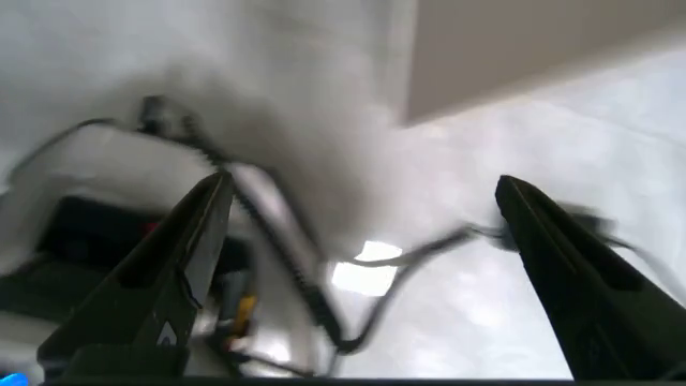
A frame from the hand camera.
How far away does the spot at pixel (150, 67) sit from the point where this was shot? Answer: Around 648 mm.
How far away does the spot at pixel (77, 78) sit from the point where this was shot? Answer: Around 645 mm.
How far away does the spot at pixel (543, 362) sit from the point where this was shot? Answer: Around 754 mm.
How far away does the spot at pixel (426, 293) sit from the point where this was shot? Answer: Around 723 mm.
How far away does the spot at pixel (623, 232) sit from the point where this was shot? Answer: Around 724 mm.
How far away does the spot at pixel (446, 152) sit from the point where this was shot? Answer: Around 682 mm.
